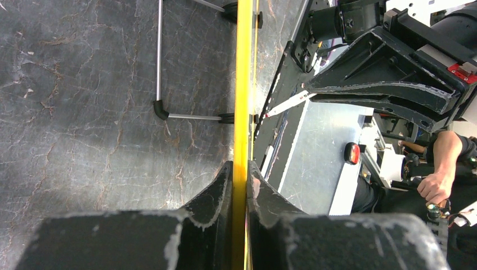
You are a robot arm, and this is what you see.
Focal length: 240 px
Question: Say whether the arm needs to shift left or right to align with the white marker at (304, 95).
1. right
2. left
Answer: 1. right

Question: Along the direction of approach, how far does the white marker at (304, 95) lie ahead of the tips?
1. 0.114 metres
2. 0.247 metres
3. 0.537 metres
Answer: 1. 0.114 metres

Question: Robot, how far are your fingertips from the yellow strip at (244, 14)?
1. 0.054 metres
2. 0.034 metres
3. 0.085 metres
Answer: 3. 0.085 metres

